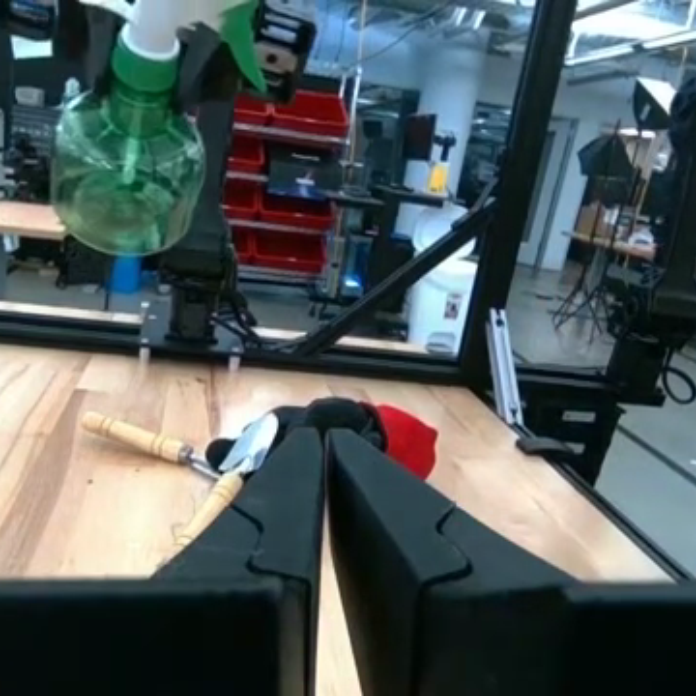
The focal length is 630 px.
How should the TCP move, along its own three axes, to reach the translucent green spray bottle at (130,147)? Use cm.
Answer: 8.2 centimetres to the left, 4.5 centimetres up, 24.0 centimetres forward.
